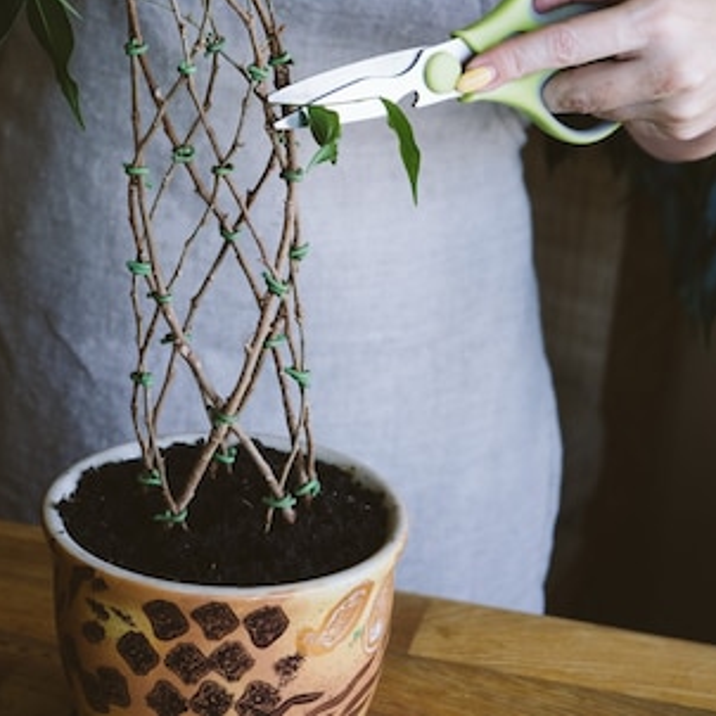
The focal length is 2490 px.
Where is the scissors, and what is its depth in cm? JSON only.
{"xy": [451, 60], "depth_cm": 125.4}
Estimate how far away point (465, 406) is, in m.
1.634
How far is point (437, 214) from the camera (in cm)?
159.3
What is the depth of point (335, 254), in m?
1.559
